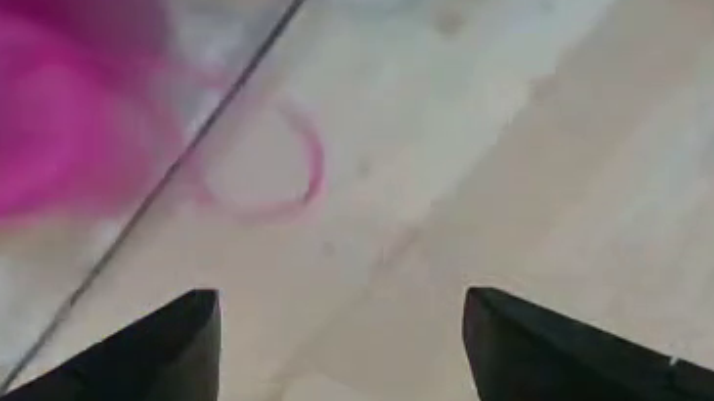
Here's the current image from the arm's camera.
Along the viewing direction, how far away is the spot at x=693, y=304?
The depth is 267 mm.
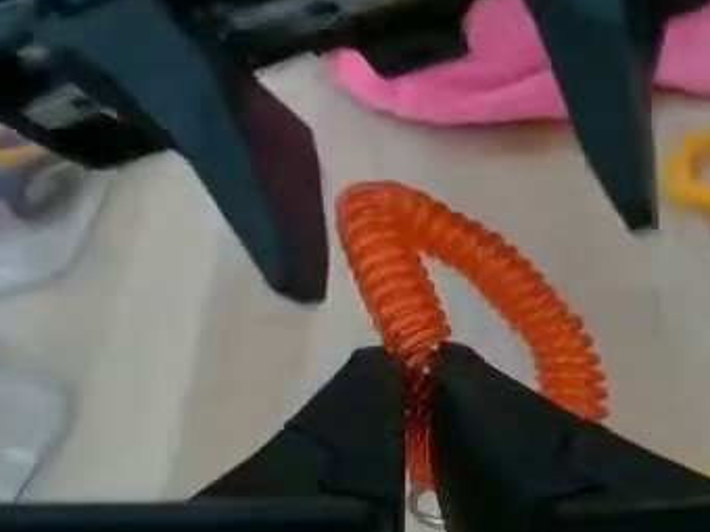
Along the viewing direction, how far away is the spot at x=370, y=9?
The depth is 150 mm.
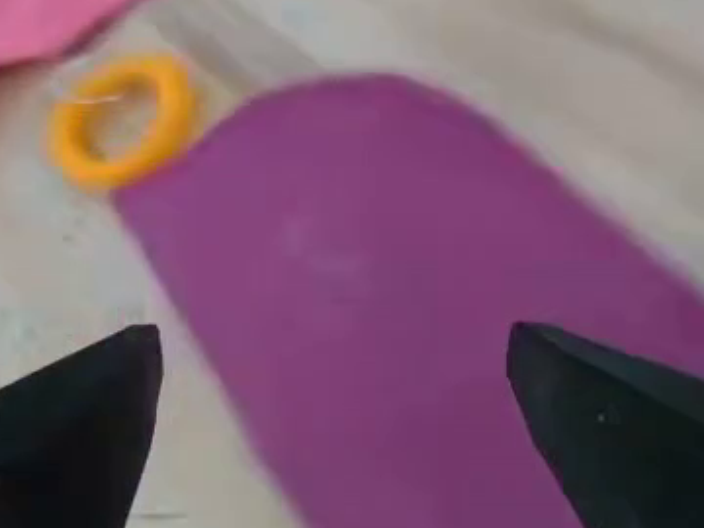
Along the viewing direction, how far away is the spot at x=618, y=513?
The depth is 85 mm.
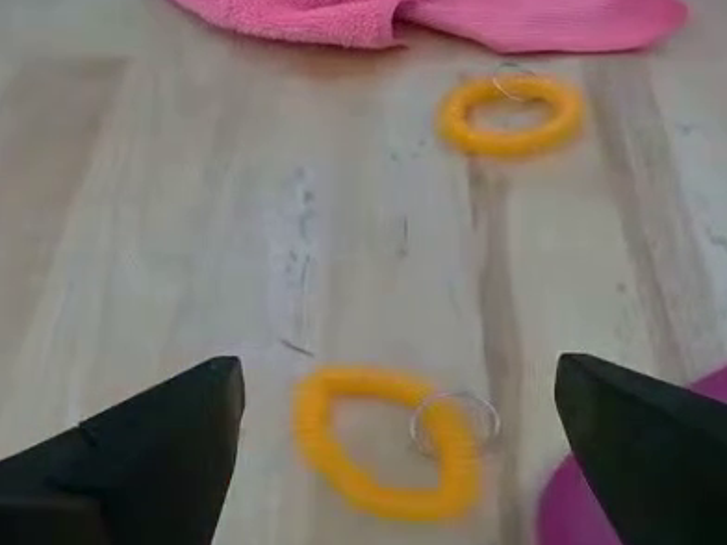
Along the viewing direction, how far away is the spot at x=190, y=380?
The depth is 88 mm.
